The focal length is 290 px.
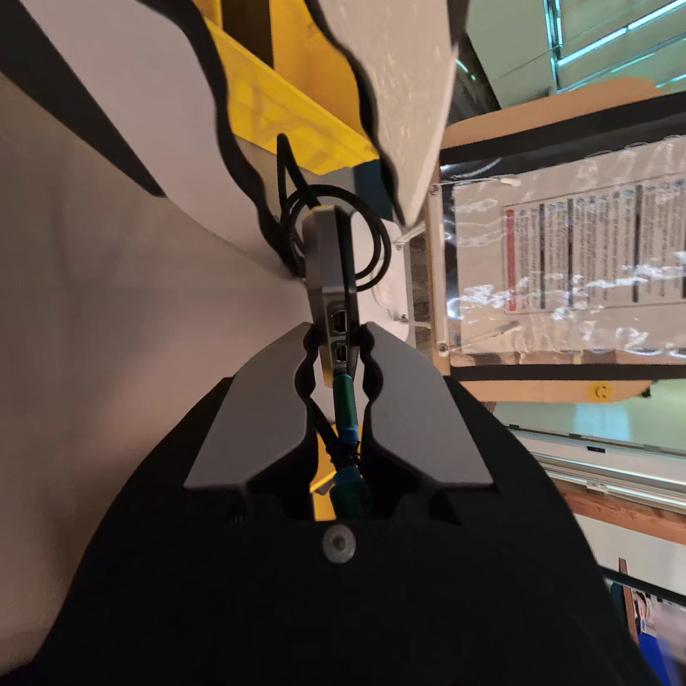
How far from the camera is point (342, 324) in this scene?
11.1 cm

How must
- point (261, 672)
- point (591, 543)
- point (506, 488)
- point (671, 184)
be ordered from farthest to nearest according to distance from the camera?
point (591, 543) → point (671, 184) → point (506, 488) → point (261, 672)

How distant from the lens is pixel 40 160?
0.191 metres

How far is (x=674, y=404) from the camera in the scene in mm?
3417

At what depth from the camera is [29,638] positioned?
0.187m

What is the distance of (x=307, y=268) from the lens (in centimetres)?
10.0

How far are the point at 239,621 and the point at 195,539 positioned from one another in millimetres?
18

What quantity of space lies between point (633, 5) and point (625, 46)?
2.309ft

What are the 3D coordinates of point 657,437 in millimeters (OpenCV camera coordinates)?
(3388, 1020, 3096)

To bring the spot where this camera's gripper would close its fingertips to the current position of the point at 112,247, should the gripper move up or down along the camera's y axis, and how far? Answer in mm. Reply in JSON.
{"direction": "up", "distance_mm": 66}

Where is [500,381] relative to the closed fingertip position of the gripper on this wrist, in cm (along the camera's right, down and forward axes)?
(20.2, 5.5, 22.2)

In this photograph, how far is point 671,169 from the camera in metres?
0.283

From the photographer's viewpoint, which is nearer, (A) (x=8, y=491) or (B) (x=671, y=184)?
(A) (x=8, y=491)

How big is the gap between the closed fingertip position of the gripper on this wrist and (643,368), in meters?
0.375

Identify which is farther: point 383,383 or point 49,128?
point 49,128

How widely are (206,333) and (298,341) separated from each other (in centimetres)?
19.8

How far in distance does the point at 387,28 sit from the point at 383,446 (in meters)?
0.097

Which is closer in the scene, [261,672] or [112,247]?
[261,672]

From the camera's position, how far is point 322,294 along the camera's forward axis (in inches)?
3.72

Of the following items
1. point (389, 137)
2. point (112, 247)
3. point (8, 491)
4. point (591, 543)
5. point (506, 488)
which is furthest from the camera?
point (591, 543)

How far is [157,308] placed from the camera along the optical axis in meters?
0.244

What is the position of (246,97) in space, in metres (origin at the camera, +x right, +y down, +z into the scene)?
(-0.080, -0.203, 0.238)

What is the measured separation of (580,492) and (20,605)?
3164 millimetres

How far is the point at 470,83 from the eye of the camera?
3.447 meters

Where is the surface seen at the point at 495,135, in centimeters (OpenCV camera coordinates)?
(17.4, -23.8, 33.0)

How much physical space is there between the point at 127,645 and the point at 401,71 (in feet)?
0.403

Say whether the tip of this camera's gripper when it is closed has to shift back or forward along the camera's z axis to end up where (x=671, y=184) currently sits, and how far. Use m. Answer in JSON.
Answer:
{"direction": "forward", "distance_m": 0.140}
